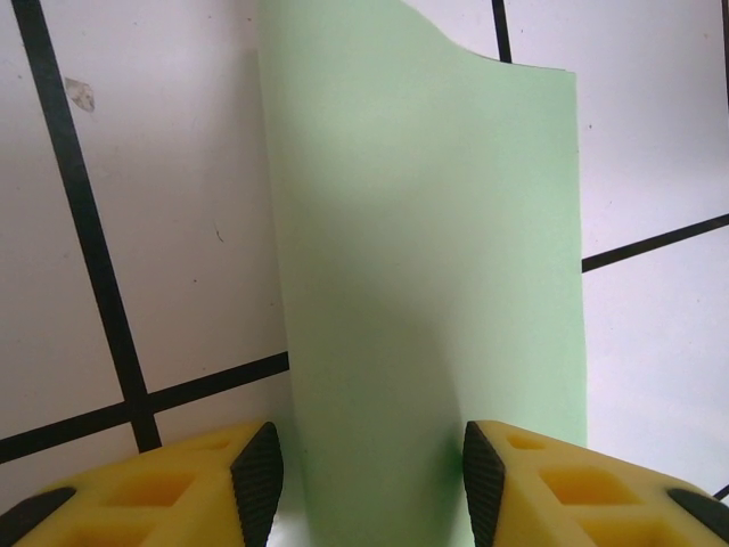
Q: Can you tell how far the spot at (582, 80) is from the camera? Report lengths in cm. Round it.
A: 13 centimeters
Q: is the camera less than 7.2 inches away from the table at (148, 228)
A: Yes
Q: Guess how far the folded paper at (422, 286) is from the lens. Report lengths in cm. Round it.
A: 10 centimeters
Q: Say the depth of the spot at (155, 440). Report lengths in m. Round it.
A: 0.08 meters
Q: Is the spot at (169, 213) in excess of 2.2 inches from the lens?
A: Yes
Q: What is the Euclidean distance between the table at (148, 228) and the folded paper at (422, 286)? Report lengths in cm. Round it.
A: 6 centimeters
